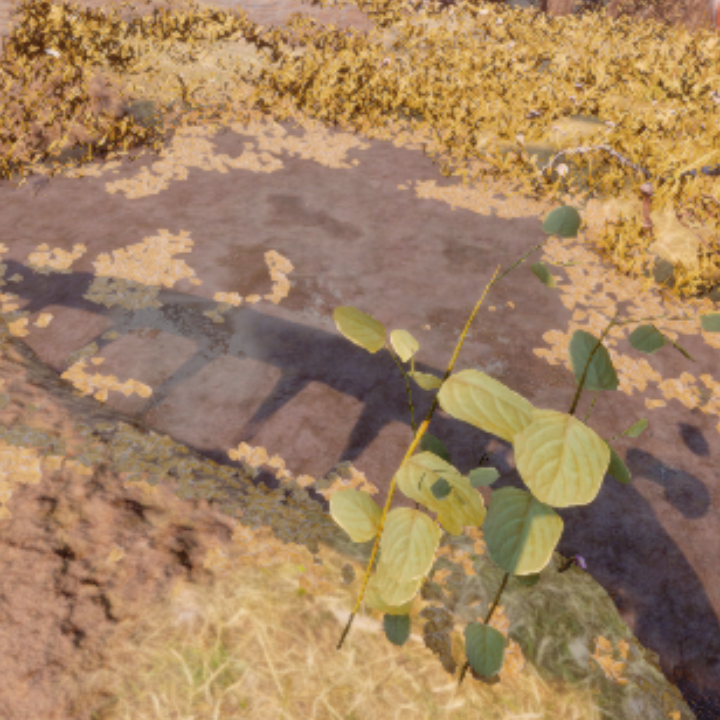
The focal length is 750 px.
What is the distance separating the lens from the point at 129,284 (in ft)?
27.4

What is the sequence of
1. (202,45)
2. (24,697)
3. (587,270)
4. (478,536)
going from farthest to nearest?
(202,45) → (587,270) → (478,536) → (24,697)

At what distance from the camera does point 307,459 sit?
677cm

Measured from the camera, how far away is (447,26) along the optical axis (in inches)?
731

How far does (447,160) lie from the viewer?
41.0 ft

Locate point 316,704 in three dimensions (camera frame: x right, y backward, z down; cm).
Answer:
(-25, -492, 196)

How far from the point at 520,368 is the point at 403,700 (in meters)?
3.95

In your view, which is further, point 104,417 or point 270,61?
point 270,61

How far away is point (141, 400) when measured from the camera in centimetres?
703

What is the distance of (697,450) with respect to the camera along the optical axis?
7.58m

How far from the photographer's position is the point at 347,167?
11.7 meters

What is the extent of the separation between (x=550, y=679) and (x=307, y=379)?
3.35m

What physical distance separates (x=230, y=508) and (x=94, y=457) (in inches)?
43.5

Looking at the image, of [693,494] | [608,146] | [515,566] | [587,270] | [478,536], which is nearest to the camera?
[515,566]

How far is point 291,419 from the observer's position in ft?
23.3

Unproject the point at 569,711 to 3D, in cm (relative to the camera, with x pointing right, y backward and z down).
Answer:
(133, -528, 215)

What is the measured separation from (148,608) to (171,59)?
11.1 m

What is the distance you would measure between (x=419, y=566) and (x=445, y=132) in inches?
422

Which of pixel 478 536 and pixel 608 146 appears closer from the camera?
pixel 478 536

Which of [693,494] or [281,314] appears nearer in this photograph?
[693,494]

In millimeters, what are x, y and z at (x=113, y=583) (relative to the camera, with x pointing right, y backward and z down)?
(-1564, -5137, 1352)

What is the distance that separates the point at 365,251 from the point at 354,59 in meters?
7.83

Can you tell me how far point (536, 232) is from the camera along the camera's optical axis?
424 inches
